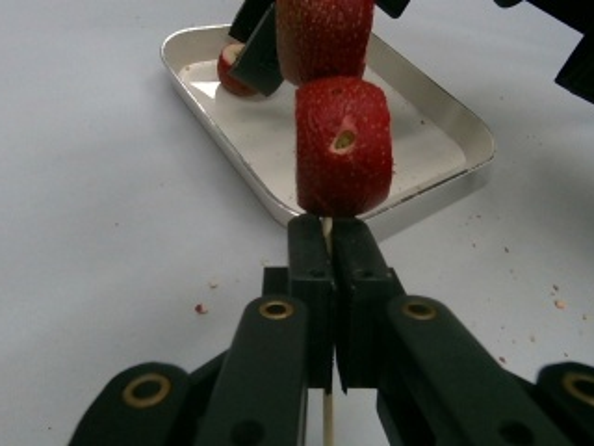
**Can you measure the spot at pixel (496, 246) to the spot at pixel (64, 171)? Measure in centimeters.**
roughly 20.2 centimeters

**what depth is the spot at pixel (461, 158) at
Measure in centimeters.**
roughly 23.6 centimeters

**At what distance from the camera does the spot at pixel (99, 192) appear? Measure in centimeters.**
roughly 16.2 centimeters

**Compare the depth of the spot at pixel (387, 54) and the spot at pixel (64, 171); which is closer to the camera?**
the spot at pixel (64, 171)

**The spot at pixel (383, 296) is how far from the camera? Measure in centimeters.**
roughly 7.5 centimeters

